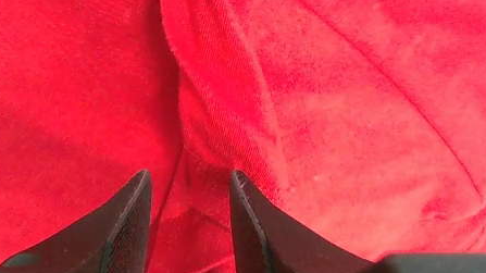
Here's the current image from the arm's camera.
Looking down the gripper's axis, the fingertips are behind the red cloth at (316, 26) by 2.1 in.
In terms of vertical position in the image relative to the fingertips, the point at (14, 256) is further down.
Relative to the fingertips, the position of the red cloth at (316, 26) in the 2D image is higher.
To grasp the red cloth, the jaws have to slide right.
